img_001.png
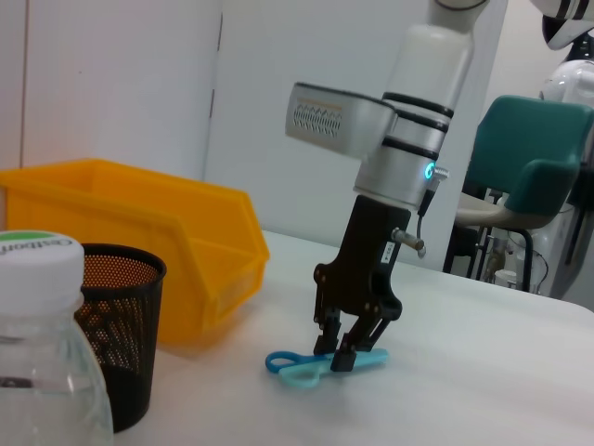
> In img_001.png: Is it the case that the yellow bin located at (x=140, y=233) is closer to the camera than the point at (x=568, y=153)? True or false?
true
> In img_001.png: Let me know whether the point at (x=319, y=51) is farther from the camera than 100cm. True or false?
false
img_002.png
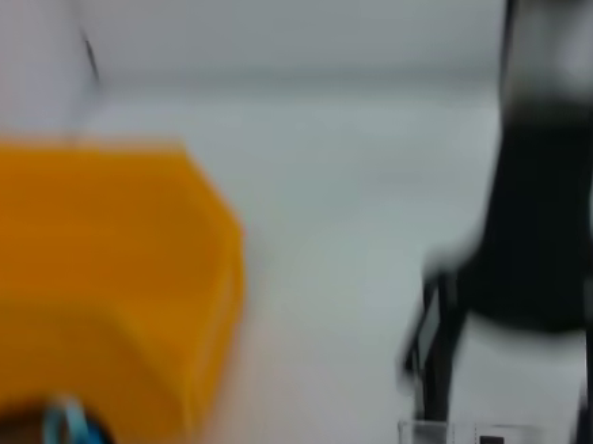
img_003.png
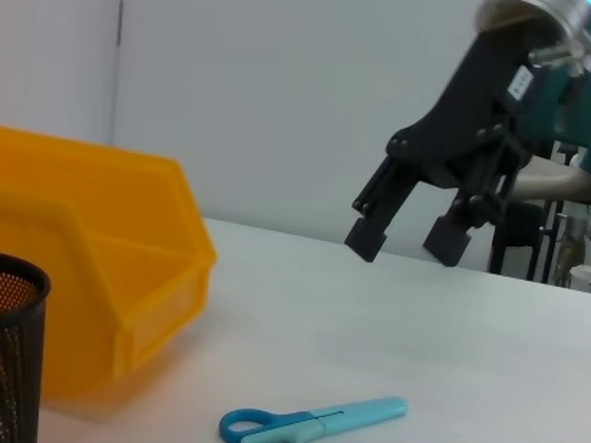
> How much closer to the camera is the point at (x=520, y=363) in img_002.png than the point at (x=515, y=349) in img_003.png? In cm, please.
16.7cm
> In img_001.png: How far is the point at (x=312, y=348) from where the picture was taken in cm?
approximately 52.8cm
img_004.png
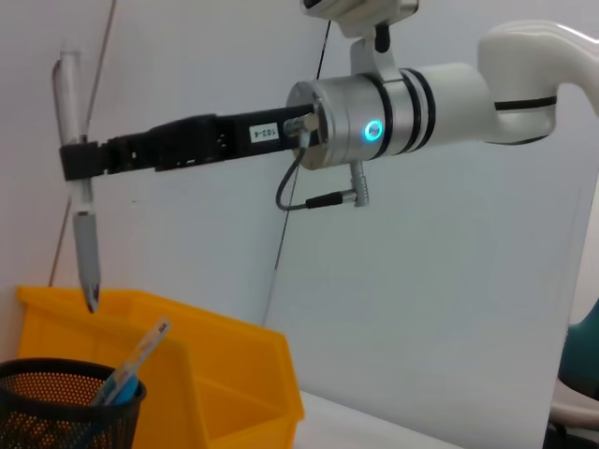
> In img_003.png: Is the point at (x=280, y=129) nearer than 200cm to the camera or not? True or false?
true
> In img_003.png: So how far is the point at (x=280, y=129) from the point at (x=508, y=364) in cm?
approximately 34.6cm
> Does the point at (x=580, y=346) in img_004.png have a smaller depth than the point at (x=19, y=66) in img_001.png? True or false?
false
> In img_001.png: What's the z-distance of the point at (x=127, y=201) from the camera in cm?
approximately 60.3cm
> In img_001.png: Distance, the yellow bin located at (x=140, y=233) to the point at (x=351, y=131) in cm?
approximately 19.6cm
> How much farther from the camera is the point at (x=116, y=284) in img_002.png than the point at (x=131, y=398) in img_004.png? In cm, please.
25.0cm
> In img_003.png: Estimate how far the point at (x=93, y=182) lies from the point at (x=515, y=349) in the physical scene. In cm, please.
approximately 32.8cm
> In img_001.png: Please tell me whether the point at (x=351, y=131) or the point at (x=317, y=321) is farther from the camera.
the point at (x=317, y=321)
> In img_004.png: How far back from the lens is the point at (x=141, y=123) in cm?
approximately 55.8cm
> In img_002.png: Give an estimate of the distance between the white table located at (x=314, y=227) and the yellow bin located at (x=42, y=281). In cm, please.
approximately 19.0cm
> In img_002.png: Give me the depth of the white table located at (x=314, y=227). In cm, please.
approximately 58.6cm
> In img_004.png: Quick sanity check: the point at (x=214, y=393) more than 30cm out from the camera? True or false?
true
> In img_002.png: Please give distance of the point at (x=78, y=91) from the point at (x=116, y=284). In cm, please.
approximately 28.9cm
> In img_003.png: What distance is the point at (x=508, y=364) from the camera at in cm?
approximately 62.2cm
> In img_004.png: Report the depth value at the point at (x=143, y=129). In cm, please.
approximately 56.2cm
